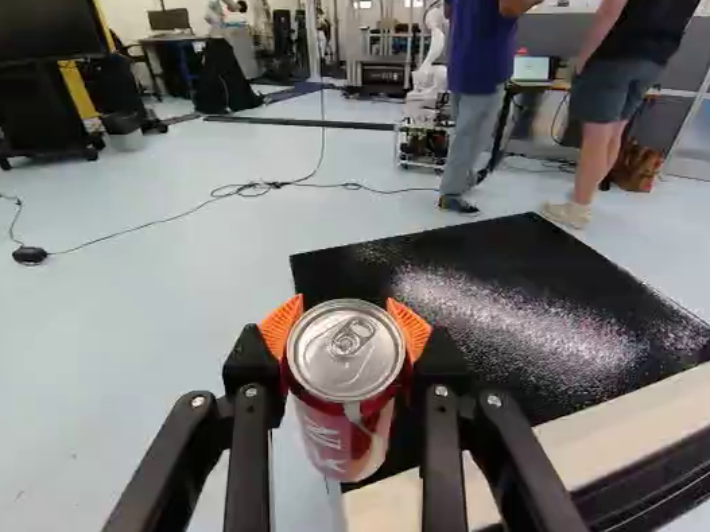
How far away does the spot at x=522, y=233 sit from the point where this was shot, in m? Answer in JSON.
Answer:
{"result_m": 0.559}
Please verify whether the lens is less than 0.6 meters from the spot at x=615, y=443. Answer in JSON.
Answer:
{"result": true}
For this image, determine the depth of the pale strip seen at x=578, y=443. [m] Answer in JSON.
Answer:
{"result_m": 0.285}
